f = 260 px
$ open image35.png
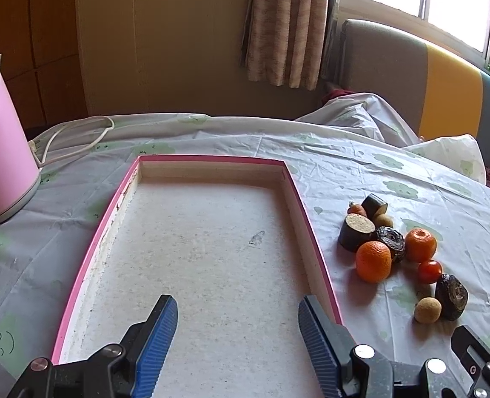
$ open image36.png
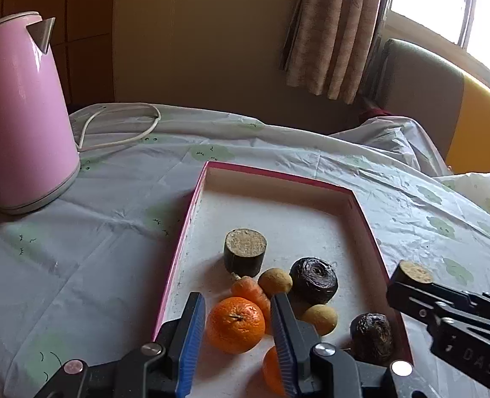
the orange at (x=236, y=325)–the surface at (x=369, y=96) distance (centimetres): 121.6
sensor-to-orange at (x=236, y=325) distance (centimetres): 14.7
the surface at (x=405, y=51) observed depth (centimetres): 80.8
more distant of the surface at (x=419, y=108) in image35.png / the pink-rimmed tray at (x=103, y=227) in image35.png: surface at (x=419, y=108) in image35.png
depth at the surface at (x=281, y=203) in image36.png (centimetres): 31.0
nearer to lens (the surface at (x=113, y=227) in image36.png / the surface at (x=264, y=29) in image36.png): surface at (x=113, y=227) in image36.png
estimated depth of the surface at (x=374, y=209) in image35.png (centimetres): 28.2
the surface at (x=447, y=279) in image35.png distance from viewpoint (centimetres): 18.9
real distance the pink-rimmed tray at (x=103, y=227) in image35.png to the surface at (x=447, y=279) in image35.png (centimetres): 32.8
